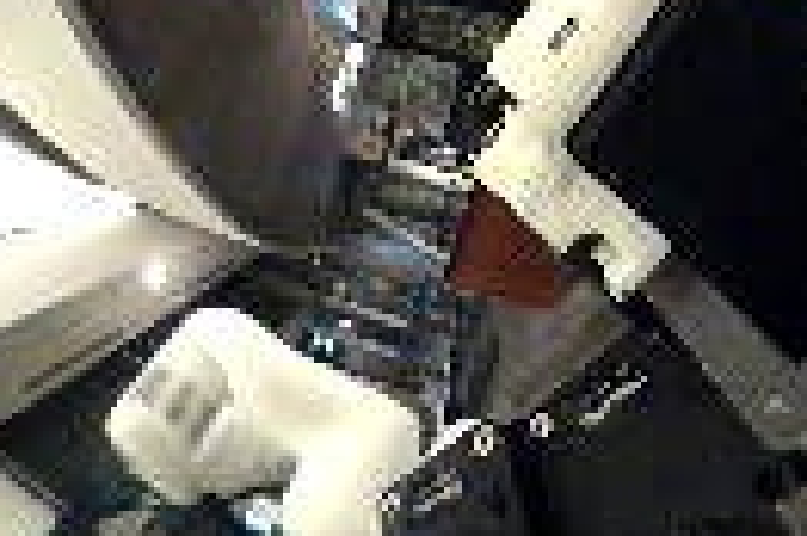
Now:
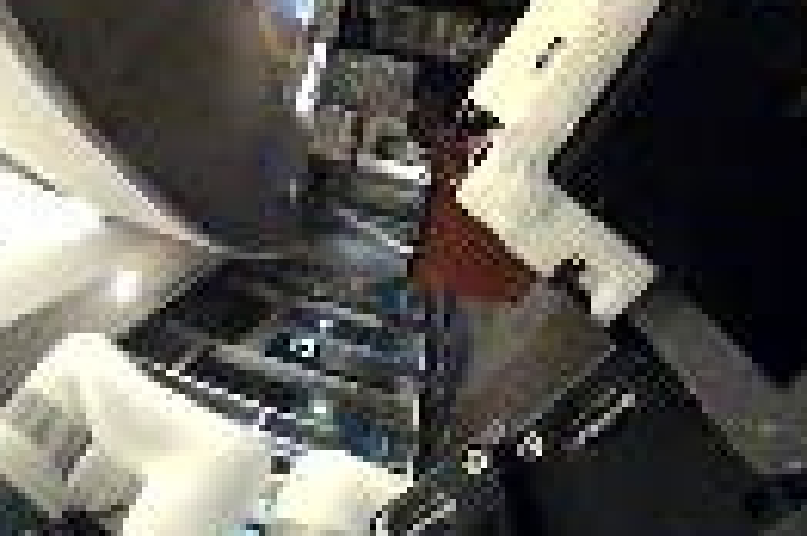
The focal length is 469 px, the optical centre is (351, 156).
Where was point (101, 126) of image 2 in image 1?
[149, 117]
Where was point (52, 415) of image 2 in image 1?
[184, 394]
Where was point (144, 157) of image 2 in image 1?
[187, 149]
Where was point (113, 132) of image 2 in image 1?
[160, 123]
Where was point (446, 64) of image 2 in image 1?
[486, 67]
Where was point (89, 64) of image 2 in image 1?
[142, 55]
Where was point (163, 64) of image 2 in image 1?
[211, 58]
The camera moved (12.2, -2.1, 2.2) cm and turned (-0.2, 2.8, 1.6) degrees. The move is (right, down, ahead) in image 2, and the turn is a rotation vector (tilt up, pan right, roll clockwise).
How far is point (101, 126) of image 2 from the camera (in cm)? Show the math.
In image 1: (149, 117)
Lens distortion: too large to triangulate
Depth: about 209.0 cm
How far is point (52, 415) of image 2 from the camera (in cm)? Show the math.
In image 1: (184, 394)
Lens distortion: too large to triangulate
Depth: about 36.6 cm
